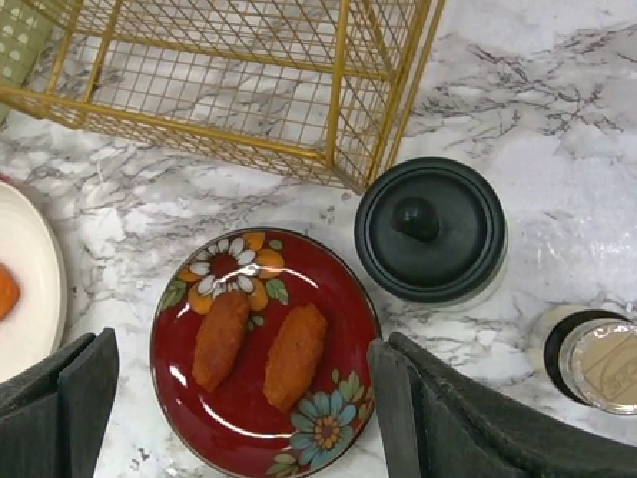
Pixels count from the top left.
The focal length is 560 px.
Prompt: Which direction, right or left, would a robot push the red flowered plate located at (229, 427) to get it to the black lid?
Response: Right.

Prompt: The black lid is where the red flowered plate located at (229, 427) needs to go. Does it have to move closer to the camera or farther from the camera?
Response: Closer.

Prompt: Does the black lid measure under 100 mm across? Yes or no?
Response: Yes.

Prompt: On screen, is the black lid positioned down or up compared with the red flowered plate located at (229, 427)?
Response: Up.

